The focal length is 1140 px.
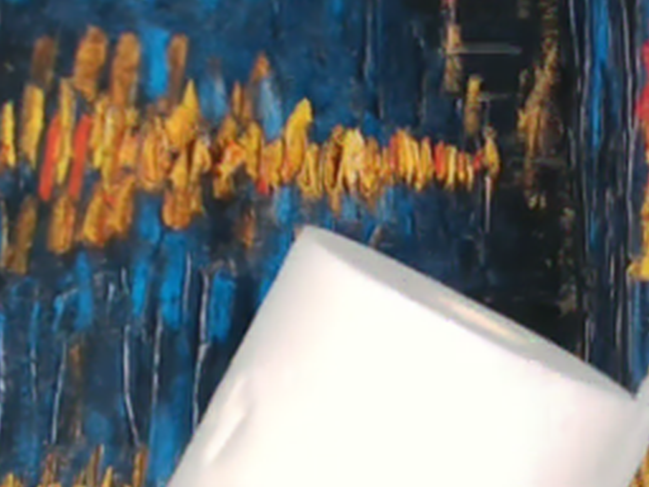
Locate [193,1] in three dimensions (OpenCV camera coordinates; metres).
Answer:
(-0.043, -0.080, 0.384)

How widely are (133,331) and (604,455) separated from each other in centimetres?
16.9

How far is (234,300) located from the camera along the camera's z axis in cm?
39.2

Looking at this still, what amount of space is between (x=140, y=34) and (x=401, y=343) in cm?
15.9

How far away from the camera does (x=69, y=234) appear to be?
1.275 feet

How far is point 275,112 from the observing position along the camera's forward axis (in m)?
0.39

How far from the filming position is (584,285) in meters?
0.39

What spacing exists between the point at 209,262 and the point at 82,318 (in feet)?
0.15

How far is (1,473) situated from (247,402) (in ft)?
0.42

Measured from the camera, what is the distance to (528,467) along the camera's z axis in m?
0.29

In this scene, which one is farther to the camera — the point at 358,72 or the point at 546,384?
the point at 358,72

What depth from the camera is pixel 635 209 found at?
385 mm

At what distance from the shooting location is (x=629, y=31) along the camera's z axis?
38.0 cm

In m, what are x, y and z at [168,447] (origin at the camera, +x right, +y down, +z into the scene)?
(-0.052, 0.069, 0.396)

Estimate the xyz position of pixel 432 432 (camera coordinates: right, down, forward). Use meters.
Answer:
(0.027, 0.047, 0.285)

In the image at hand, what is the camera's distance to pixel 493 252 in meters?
0.39

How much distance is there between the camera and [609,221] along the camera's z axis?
386 millimetres

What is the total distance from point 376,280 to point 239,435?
0.188 feet

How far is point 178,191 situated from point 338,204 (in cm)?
5.3

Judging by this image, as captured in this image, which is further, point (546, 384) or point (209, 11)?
point (209, 11)
